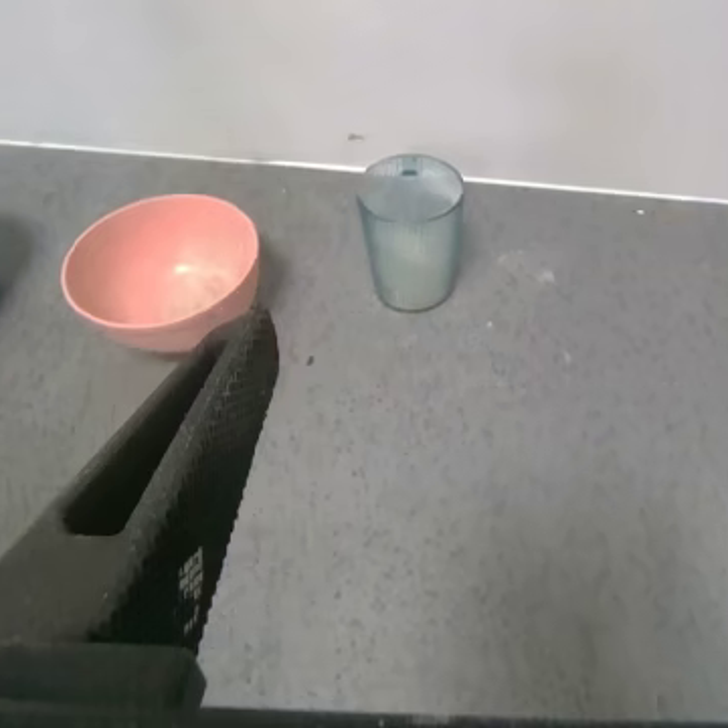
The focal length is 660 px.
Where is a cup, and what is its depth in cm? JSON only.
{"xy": [413, 231], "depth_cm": 49.2}
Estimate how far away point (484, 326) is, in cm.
56.8
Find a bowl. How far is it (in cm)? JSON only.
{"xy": [162, 271], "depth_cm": 56.4}
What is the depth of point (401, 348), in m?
0.55
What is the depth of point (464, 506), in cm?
46.5
